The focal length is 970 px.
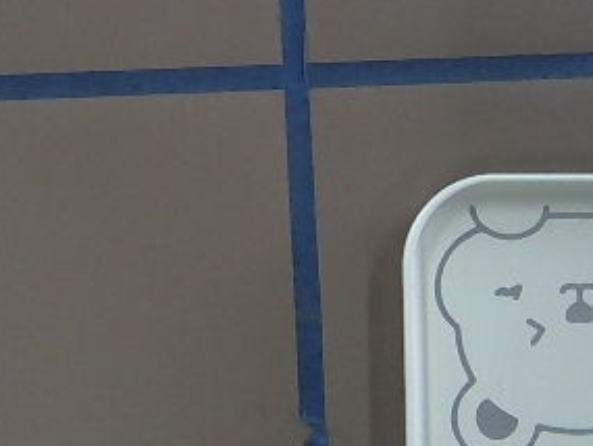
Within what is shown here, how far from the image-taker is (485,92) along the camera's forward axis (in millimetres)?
388

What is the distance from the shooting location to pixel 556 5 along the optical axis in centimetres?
39.2

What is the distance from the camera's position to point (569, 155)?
1.286 feet

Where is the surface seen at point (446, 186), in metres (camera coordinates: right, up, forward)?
(0.057, 0.014, 0.376)

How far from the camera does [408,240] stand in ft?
1.221

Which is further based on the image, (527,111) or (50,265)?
(527,111)

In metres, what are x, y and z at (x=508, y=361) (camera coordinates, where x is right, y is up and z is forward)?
(0.081, -0.053, 0.386)

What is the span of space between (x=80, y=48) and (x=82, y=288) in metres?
0.092

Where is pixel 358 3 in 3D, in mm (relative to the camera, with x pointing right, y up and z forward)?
(24, 86, 381)

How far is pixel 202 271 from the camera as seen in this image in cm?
37.1

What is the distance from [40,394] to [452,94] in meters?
0.197

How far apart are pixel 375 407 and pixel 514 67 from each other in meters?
0.144

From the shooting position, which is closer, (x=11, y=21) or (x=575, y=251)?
(x=11, y=21)

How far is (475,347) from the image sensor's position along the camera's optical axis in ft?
1.259

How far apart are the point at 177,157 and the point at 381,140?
0.262ft

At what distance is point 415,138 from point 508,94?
0.041 meters

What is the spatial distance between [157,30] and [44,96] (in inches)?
1.98

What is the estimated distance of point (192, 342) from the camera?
0.370 metres

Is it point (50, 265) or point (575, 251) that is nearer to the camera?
point (50, 265)

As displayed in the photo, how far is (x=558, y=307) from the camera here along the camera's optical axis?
0.389 m

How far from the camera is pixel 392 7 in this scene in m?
0.383
